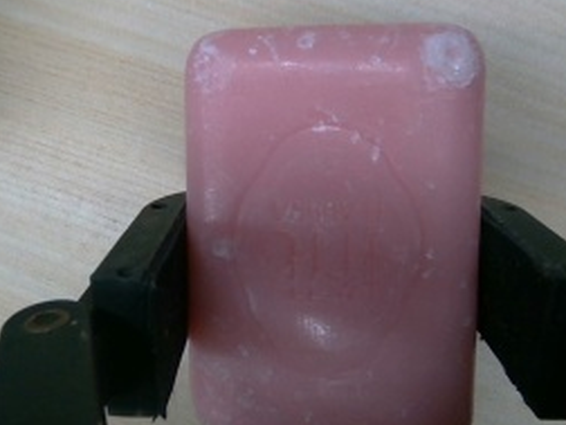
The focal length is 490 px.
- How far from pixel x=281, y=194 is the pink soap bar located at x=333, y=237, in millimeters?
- ~11 mm
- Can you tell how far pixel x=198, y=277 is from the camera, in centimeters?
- Estimated at 8.6 cm.
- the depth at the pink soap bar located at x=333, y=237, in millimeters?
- Roughly 80 mm from the viewpoint.
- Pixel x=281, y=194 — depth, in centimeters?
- About 8.0 cm from the camera.
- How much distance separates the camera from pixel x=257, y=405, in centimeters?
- Around 8.7 cm.
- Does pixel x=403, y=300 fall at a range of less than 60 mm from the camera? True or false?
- False.
